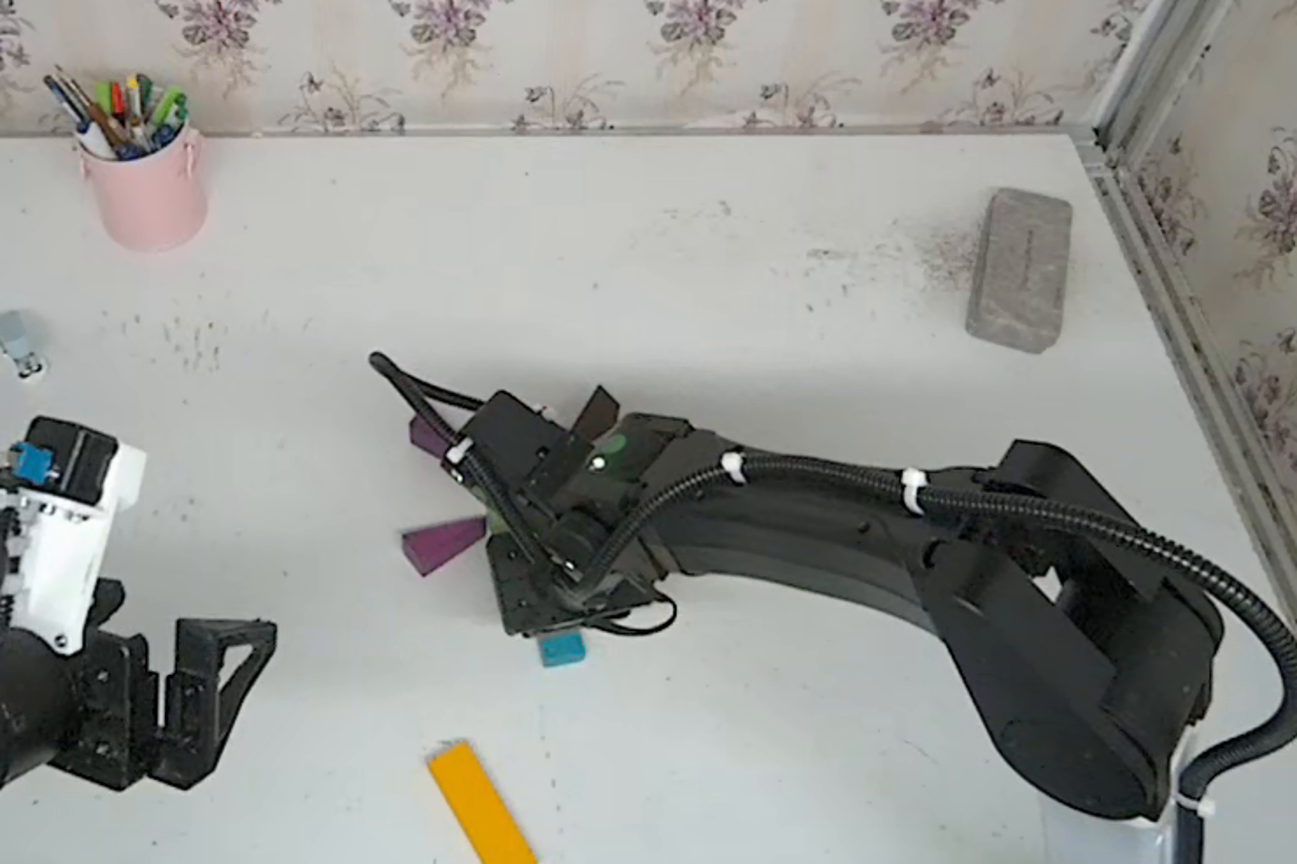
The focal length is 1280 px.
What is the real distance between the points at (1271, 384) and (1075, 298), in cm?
16.7
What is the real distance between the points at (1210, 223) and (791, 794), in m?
0.682
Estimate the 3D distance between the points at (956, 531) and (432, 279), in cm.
64.9
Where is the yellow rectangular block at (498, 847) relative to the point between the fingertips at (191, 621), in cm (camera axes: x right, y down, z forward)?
15.3, 19.9, 19.1
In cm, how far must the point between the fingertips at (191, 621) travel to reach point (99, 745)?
10.4
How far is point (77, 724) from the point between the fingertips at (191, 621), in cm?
10.5
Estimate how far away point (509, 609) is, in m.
0.818
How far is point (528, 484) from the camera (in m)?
0.726
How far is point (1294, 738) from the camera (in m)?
0.477
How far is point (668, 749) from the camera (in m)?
0.862
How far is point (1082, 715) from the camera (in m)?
0.485
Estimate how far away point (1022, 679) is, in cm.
49.2
